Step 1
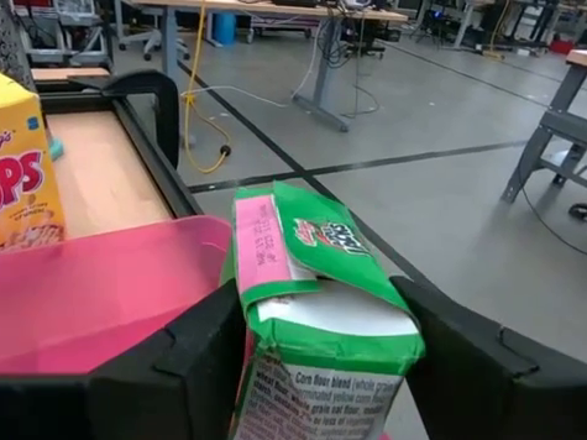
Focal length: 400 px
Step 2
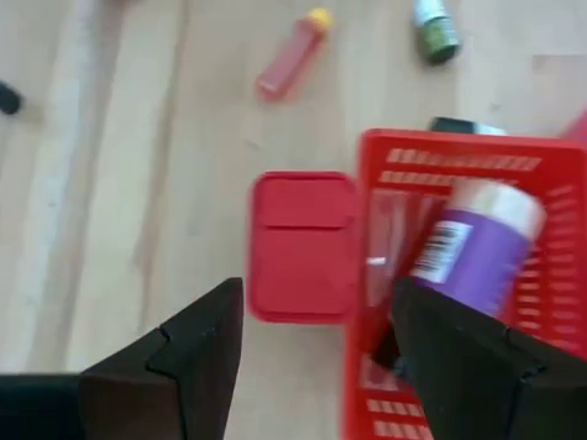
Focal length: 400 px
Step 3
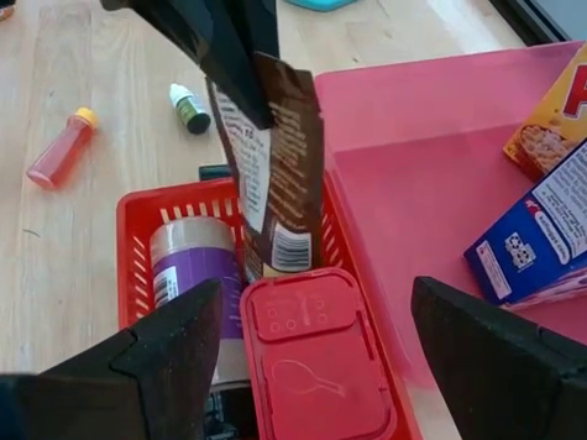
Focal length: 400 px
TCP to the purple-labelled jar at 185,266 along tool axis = 8 centimetres.
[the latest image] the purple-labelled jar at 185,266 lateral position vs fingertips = Left 6 centimetres.
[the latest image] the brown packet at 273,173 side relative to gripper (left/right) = Left.
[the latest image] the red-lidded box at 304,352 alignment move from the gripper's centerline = Left 0 centimetres / down 4 centimetres.
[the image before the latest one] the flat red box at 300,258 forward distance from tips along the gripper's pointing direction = 6 centimetres.
